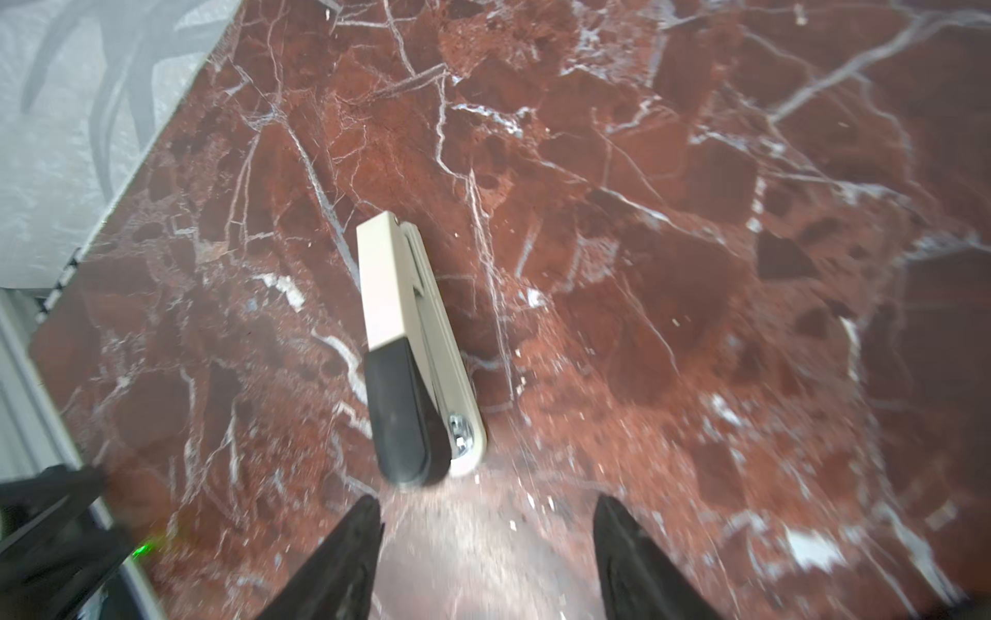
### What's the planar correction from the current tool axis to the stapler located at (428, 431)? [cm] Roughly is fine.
left 2 cm / down 3 cm

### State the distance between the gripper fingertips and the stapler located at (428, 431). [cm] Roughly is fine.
6 cm

